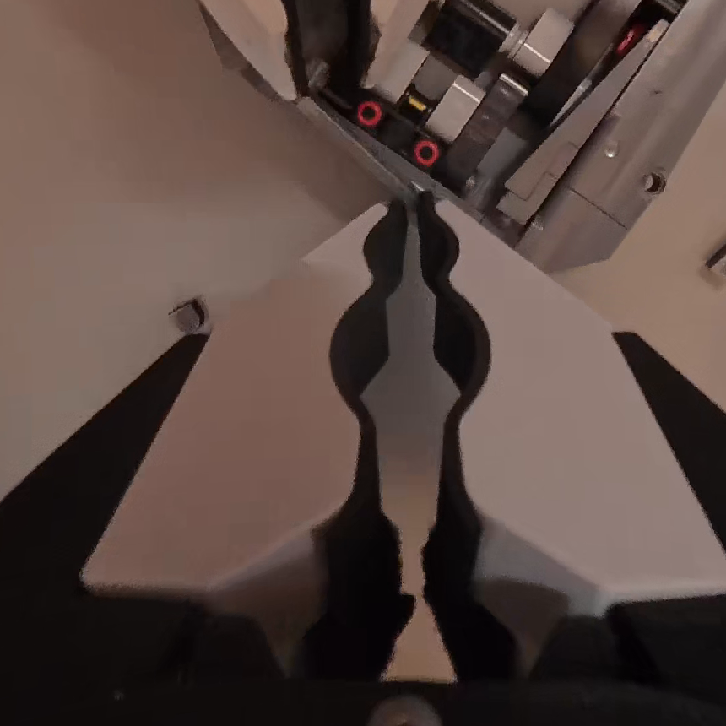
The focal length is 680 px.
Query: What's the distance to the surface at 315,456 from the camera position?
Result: 3.1 inches
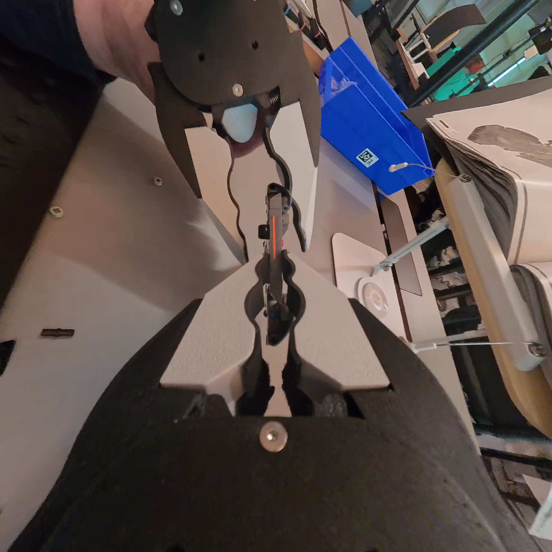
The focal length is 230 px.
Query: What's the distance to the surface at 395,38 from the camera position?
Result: 118.6 inches
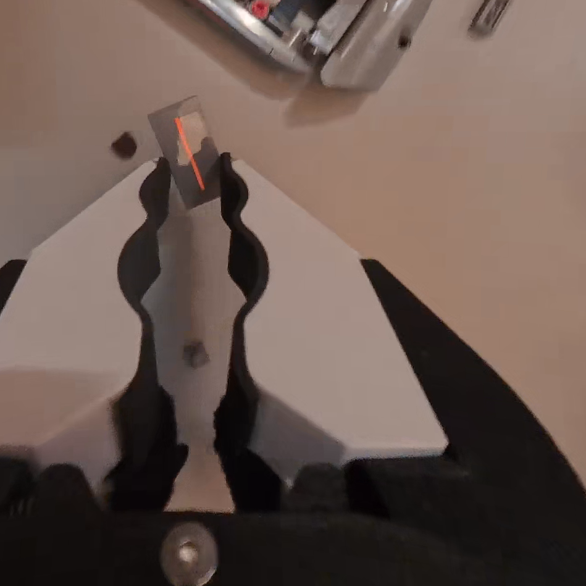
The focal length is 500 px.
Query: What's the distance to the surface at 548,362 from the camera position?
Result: 9.3 inches
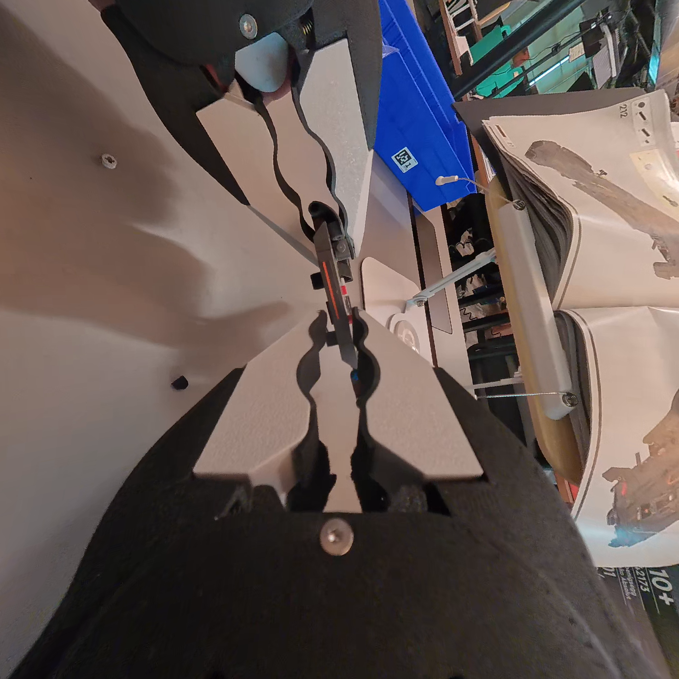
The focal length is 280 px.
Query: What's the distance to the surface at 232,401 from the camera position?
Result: 3.2 inches
